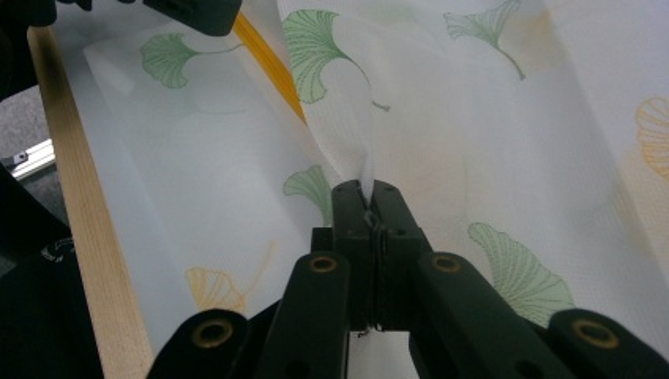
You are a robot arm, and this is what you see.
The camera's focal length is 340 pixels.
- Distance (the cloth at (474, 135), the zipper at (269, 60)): 126 mm
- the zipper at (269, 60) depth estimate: 208 mm
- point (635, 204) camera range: 152 mm
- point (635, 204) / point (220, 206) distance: 191 mm
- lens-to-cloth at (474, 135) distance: 174 mm
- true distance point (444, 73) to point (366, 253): 149 mm
